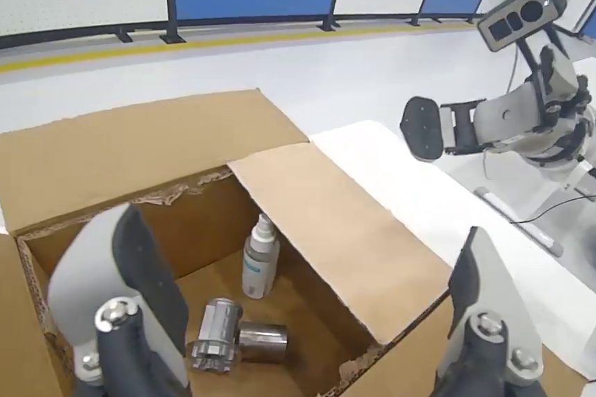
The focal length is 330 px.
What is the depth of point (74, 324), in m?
0.077
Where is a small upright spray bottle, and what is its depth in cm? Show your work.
Position in the image: (257, 265)
Endpoints: (243, 253), (277, 259)
Apparent size = sqrt((277 - 243)^2 + (259 - 253)^2) = 35 px
Real size: about 3.8 cm
Distance = focal length * real size / apparent size = 330 * 3.8 / 35 = 35.8 cm
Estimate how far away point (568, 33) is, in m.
5.462
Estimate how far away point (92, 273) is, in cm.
7.8
